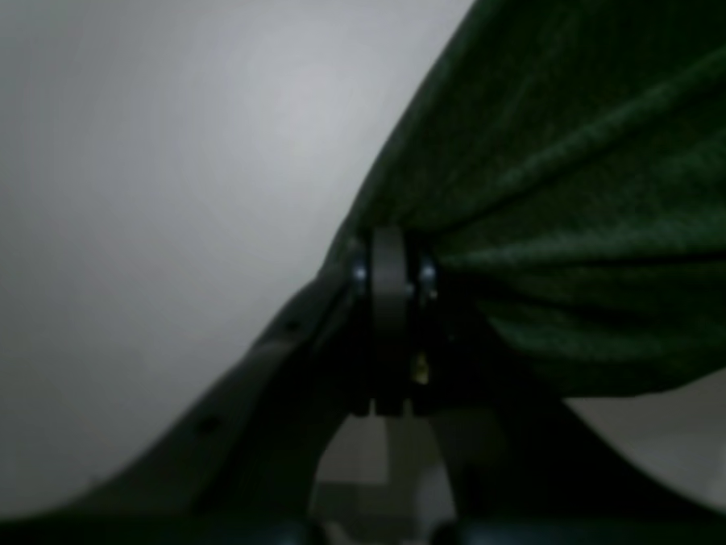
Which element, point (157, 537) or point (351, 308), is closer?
point (157, 537)

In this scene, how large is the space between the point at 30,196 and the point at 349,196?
105mm

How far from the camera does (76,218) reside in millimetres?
143

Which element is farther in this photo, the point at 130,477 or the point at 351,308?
the point at 351,308

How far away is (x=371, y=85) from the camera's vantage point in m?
0.119

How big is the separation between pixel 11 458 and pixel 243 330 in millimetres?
110

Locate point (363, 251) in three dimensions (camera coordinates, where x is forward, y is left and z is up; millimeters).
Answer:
(104, 0, 5)

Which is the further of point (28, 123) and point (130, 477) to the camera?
point (28, 123)

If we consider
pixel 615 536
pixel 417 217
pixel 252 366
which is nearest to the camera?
pixel 615 536

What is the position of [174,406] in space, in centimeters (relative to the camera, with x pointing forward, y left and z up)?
(14.4, 6.1, -4.3)

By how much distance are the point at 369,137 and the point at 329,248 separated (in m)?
0.032

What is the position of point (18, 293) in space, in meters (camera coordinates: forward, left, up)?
(0.151, 0.115, -0.007)

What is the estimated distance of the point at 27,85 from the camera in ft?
0.455

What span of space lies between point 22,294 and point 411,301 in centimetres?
13.6

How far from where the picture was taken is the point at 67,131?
0.139 metres

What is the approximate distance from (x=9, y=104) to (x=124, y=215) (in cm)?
5.0

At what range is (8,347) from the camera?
6.14 inches

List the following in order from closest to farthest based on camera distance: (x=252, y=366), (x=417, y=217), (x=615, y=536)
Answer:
(x=615, y=536) < (x=252, y=366) < (x=417, y=217)

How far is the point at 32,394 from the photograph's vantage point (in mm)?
157

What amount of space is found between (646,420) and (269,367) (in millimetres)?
106

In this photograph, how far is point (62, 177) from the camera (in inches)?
5.58

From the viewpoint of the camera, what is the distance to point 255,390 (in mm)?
69

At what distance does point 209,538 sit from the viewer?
0.130 ft
